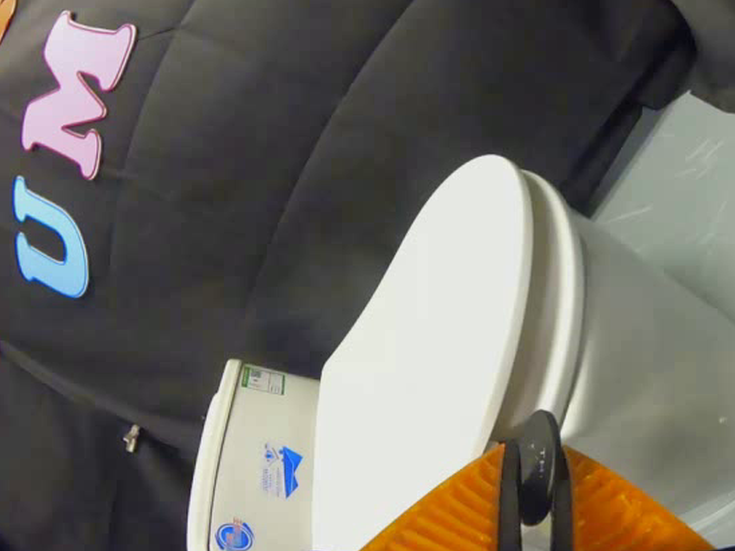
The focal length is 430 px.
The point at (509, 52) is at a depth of 70.0 centimeters.
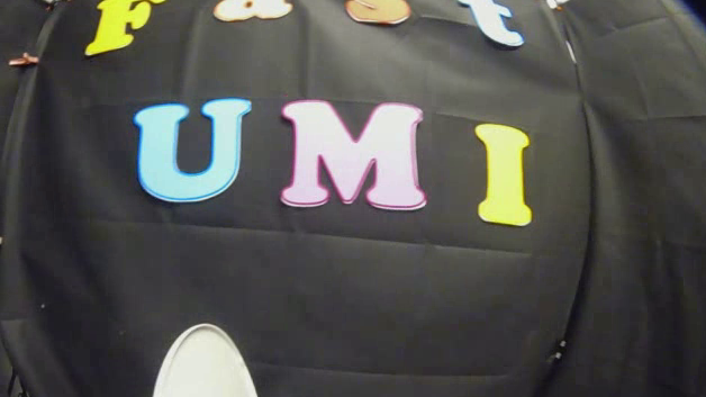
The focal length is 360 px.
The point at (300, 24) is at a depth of 96.9 centimeters.
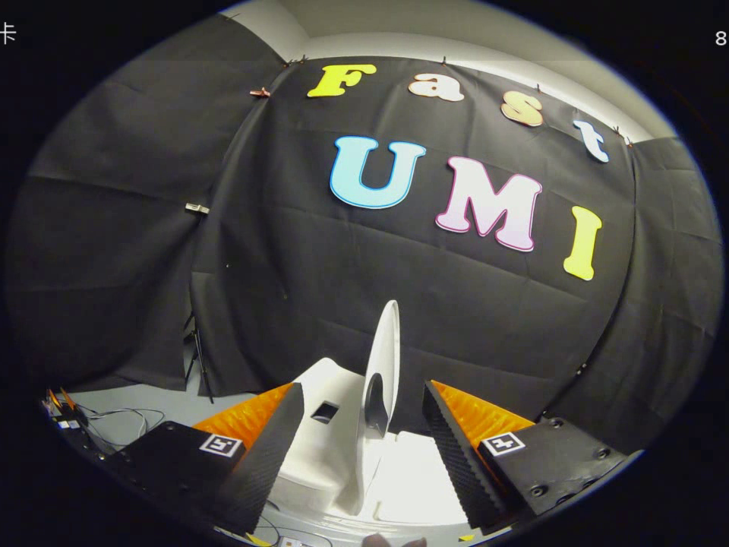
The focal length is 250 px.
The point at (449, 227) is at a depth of 79.0 centimeters.
